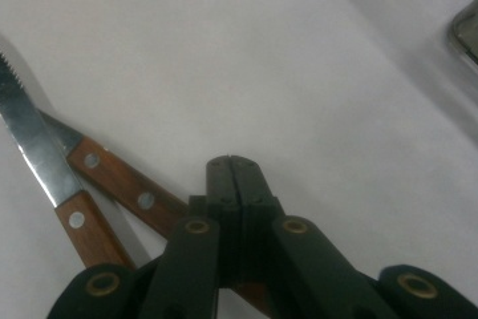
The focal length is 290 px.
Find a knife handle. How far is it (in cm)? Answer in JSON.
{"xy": [100, 249], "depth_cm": 8.7}
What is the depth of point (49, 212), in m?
0.12
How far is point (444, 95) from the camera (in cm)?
11.8
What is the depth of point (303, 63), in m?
0.12
